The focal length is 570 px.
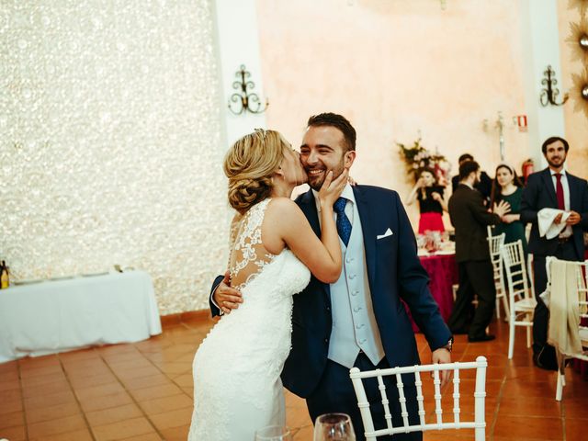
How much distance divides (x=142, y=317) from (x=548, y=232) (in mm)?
4274

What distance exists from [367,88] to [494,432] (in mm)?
6765

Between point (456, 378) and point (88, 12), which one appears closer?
point (456, 378)

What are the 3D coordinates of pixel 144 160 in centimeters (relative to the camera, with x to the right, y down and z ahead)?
(-187, -76, 713)

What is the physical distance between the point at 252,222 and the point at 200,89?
19.0 feet

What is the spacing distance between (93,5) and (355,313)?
628 centimetres

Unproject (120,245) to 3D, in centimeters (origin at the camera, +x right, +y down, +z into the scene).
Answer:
(-215, 31, 705)

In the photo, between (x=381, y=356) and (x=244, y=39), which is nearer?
(x=381, y=356)

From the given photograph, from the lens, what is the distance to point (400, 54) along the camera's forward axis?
939 centimetres

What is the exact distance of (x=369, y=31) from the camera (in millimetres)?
9188

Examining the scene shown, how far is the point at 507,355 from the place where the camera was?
4852 mm

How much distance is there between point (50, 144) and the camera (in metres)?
6.70

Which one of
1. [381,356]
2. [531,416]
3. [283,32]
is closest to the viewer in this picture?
[381,356]

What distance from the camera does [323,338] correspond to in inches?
77.9

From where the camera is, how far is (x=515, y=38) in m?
9.66

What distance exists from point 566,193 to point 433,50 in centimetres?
550

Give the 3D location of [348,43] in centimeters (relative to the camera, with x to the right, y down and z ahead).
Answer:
(87, -281, 903)

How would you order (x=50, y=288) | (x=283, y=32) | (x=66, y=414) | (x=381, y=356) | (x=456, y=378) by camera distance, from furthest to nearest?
1. (x=283, y=32)
2. (x=50, y=288)
3. (x=66, y=414)
4. (x=381, y=356)
5. (x=456, y=378)

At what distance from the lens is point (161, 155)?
7215 millimetres

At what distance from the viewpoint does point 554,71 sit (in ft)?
29.0

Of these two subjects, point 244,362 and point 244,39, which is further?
point 244,39

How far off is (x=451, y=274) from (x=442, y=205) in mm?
2470

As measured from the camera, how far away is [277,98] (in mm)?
8500
